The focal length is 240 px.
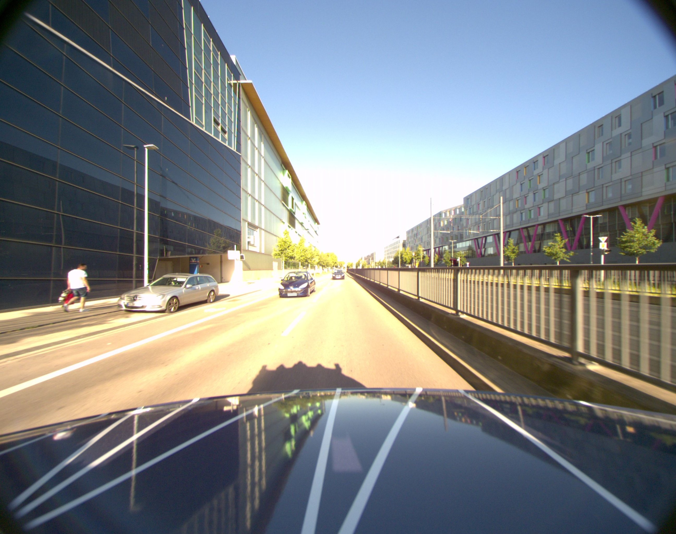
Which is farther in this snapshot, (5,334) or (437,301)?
(5,334)

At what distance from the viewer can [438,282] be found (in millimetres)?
5847

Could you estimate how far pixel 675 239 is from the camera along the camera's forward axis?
112 ft

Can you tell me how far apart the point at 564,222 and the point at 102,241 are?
7069cm

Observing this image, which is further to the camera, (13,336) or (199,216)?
(199,216)

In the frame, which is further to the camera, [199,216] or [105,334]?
[199,216]

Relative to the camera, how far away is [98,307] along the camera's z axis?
10.1 meters

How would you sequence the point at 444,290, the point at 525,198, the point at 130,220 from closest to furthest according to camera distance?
the point at 444,290 → the point at 130,220 → the point at 525,198

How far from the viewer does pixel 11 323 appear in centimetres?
726

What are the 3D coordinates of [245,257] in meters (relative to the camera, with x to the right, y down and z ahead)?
(-10.74, -1.43, 27.21)

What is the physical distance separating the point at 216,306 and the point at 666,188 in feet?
191

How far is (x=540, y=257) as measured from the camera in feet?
182

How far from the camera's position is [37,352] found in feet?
17.3

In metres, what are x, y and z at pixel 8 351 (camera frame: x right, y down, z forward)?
(-7.41, 1.82, 5.31)

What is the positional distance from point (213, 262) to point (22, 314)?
62.7ft

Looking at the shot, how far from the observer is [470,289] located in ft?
14.2

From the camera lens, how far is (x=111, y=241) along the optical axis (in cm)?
1200

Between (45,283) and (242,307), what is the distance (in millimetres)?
7310

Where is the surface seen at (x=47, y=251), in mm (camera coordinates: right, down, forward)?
(-11505, -726, 9360)

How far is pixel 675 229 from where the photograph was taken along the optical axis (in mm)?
34349

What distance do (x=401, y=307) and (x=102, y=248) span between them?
14.3 m

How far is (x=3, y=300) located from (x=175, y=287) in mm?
4851

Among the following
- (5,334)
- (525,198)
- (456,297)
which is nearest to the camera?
(456,297)
